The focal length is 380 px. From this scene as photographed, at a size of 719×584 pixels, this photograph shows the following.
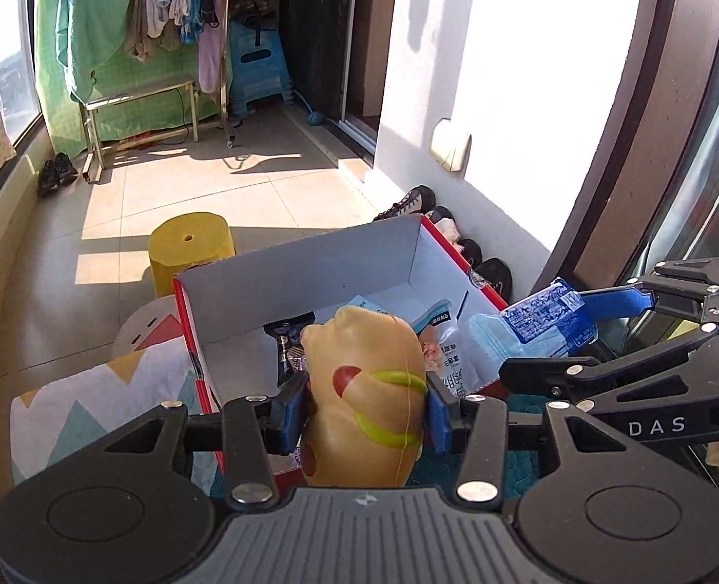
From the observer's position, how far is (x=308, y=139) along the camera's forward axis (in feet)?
5.25

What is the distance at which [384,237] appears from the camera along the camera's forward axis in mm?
412

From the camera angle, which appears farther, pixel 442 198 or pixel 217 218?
pixel 442 198

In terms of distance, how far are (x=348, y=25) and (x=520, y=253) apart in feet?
4.11

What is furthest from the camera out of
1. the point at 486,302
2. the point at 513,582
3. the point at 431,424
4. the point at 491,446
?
the point at 486,302

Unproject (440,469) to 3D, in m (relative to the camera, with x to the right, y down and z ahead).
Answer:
(0.074, 0.162, 0.322)

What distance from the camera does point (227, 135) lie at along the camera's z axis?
160.5 centimetres

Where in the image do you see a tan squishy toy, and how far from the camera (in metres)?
(365, 392), 0.112 metres

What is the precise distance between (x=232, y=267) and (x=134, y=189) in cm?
125.2

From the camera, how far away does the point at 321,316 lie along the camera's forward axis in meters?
0.43

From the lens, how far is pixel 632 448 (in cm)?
6.5

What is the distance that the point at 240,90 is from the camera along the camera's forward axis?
1.65m

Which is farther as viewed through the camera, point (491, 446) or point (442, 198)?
point (442, 198)

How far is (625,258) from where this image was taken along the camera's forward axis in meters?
0.61

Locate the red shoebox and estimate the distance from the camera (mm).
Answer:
(313, 274), 402 mm

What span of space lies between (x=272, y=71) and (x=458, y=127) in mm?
1309

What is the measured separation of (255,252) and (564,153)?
22.81 inches

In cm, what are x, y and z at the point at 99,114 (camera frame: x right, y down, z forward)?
(-119.0, -81.0, 134.0)

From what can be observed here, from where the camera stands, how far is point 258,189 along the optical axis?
1.32 m

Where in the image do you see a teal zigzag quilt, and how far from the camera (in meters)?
(108, 403), 0.330 meters
